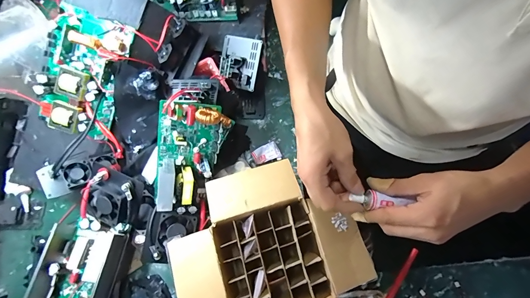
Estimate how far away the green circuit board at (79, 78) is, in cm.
48.2
